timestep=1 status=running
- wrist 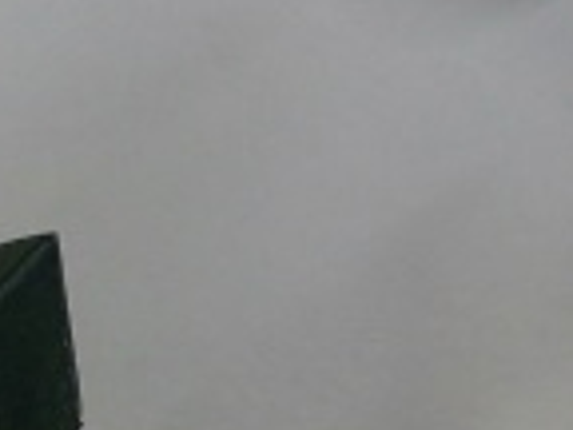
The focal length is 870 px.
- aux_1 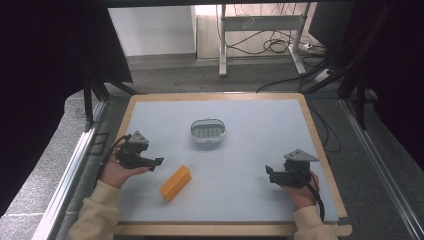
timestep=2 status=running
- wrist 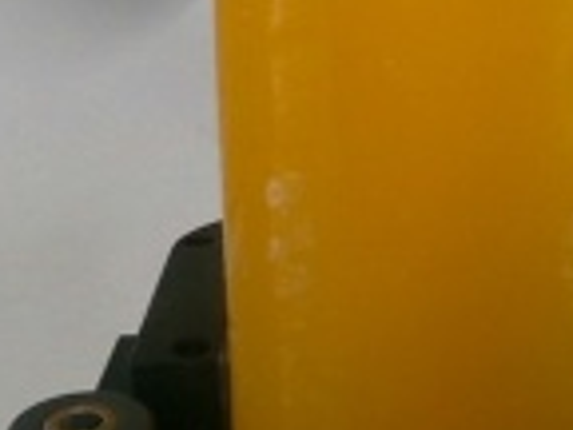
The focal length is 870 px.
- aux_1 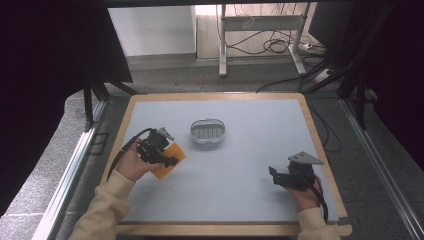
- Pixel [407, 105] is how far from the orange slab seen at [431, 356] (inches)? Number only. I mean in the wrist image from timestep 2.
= 0.8
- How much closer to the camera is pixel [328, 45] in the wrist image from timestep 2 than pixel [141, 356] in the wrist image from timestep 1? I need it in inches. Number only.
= 4.3
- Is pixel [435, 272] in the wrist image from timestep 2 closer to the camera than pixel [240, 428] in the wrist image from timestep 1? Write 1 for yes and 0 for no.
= 1
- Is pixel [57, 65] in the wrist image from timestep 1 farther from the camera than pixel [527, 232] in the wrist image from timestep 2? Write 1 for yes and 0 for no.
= 1
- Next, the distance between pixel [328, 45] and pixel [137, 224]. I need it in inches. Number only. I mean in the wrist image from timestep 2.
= 5.5
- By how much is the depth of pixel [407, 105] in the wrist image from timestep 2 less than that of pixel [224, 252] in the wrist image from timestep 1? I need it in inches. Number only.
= 4.7
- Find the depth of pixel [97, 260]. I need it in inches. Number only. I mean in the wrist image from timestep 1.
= 7.6
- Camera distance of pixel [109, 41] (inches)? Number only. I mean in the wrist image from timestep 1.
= 8.7
